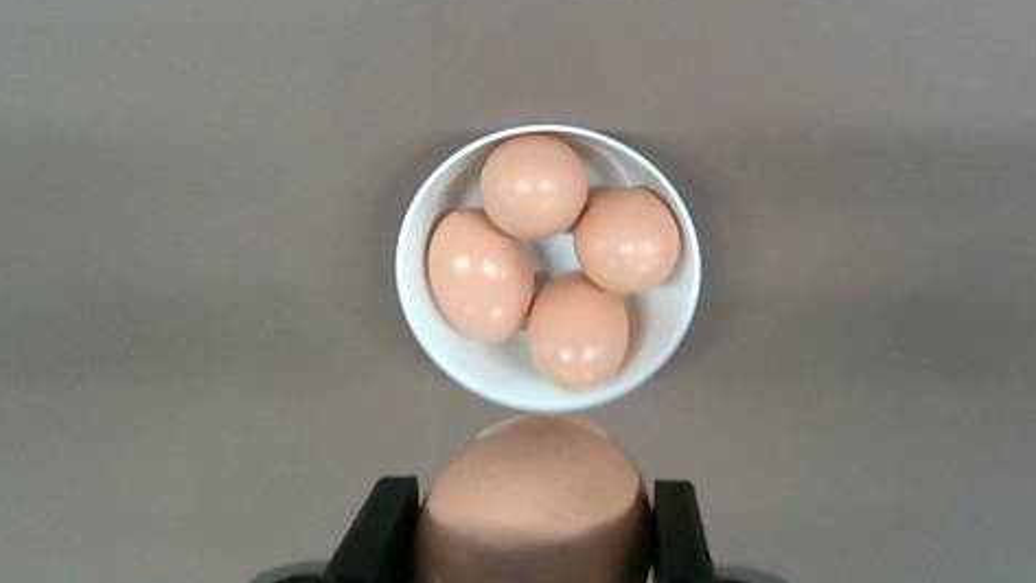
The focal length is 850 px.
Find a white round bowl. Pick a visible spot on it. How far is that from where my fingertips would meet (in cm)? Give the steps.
Where the fingertips would meet: at (538, 527), depth: about 16.4 cm
White round bowl: at (498, 373), depth: about 35.0 cm
Forward = object depth - fingertip depth = 35.0 - 16.4 = 18.6 cm
Right of the fingertips: about -2.9 cm
Down from the fingertips: about 0.4 cm
Straight-line distance = sqrt(forward^2 + right^2 + down^2) = sqrt(18.6^2 + (-2.9)^2 + 0.4^2) = 18.8 cm
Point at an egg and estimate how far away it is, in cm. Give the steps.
Location: (480, 268)
Opposite edges: (430, 239), (524, 315)
Size in pixels = sqrt((524 - 430)^2 + (315 - 239)^2) = 121 px
Physical size: about 4.8 cm
Depth = focal length * physical size / size in pixels = 850 * 4.8 / 121 = 33.7 cm
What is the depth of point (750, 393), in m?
0.397
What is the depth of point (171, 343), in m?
0.385
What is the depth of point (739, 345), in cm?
38.9
